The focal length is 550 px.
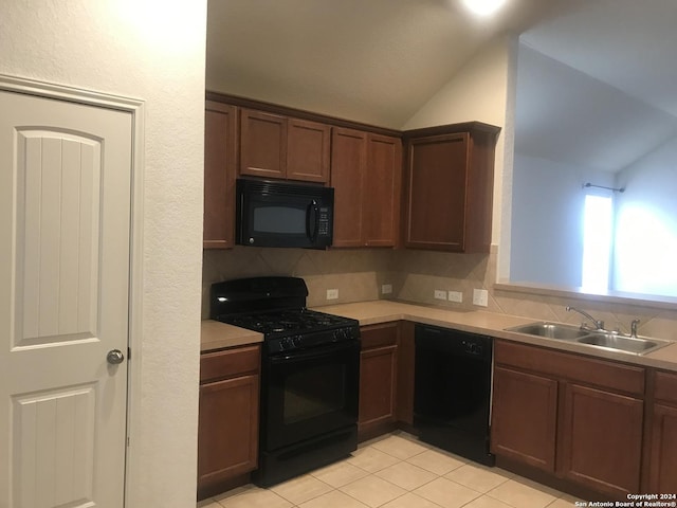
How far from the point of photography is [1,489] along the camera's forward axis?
2127 mm

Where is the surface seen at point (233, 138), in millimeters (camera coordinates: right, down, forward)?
(-638, -702, 3320)

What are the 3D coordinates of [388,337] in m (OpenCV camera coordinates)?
(0.36, 0.59, 3.93)

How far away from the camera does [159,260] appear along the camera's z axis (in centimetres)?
245

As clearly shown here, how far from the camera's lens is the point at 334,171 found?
3.95 meters

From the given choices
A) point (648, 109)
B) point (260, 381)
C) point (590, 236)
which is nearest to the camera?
point (260, 381)

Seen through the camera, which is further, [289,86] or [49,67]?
[289,86]

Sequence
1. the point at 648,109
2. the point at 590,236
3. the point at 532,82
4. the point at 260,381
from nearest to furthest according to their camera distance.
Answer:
the point at 260,381
the point at 532,82
the point at 648,109
the point at 590,236

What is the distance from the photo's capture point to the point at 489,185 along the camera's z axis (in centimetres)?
411

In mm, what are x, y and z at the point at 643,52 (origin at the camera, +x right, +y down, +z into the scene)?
(2423, -1600, 4352)

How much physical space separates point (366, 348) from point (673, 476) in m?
1.87

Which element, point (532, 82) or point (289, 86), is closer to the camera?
point (289, 86)

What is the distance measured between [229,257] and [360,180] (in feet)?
3.79

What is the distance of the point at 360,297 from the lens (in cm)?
459

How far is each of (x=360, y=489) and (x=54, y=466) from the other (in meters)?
1.69

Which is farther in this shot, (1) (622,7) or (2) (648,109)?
(2) (648,109)

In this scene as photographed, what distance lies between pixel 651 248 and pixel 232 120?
635 cm

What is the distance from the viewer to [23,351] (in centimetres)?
214

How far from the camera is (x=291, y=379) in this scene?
10.6ft

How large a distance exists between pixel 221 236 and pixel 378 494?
177 centimetres

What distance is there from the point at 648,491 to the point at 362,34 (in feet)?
10.3

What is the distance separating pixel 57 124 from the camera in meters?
2.16

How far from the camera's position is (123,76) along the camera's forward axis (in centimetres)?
231
